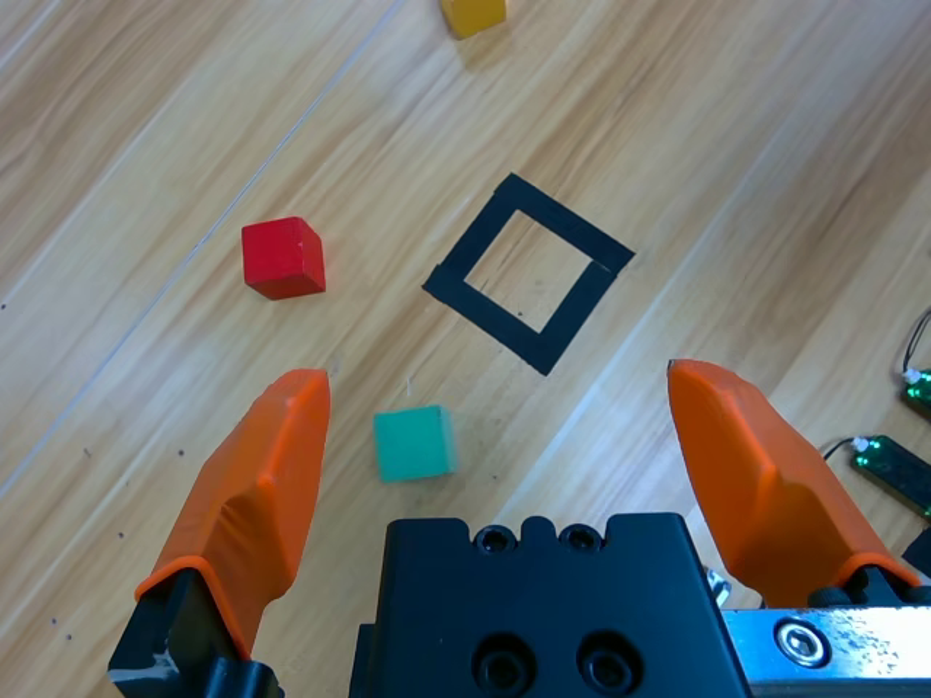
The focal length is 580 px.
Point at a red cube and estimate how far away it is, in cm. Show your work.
Location: (284, 258)
Edges: (243, 263), (323, 253)
Size in the image = sqrt((323 - 243)^2 + (263 - 253)^2) = 81 px
True size ≈ 5.2 cm
Distance = focal length * true size / size in the image = 580 * 5.2 / 81 = 37.2 cm
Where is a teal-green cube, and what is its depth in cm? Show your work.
Location: (415, 444)
Edges: (410, 407), (419, 478)
Size in the image = sqrt((419 - 410)^2 + (478 - 407)^2) = 72 px
True size ≈ 4.1 cm
Distance = focal length * true size / size in the image = 580 * 4.1 / 72 = 33.0 cm
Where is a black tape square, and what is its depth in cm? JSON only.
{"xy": [570, 221], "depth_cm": 38.7}
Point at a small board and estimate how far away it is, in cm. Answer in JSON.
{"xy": [890, 468], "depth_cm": 32.5}
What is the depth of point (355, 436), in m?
0.38
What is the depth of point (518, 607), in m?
0.07
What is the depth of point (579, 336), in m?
0.37
